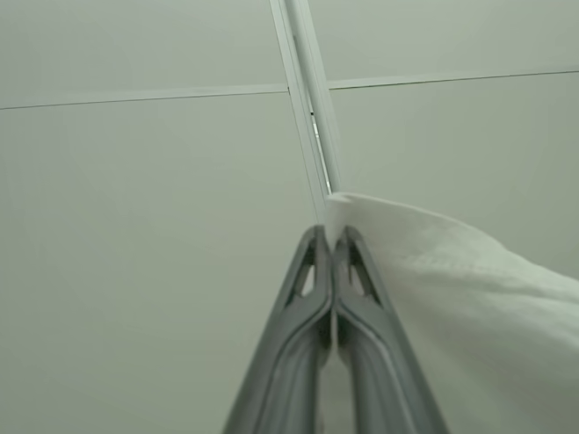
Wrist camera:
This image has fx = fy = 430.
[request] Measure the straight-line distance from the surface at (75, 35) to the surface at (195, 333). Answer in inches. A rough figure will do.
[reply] Close to 20 inches.
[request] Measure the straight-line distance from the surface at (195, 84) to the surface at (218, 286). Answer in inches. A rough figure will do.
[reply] Close to 13 inches.
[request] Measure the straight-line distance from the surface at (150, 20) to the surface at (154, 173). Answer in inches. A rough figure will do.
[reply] Close to 11 inches.
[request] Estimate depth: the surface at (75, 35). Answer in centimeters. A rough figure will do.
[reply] The surface at (75, 35) sits about 72 centimeters away.
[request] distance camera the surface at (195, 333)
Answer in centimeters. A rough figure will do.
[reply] That's 63 centimeters.
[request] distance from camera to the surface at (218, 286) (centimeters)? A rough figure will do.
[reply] It's roughly 65 centimeters from the lens.
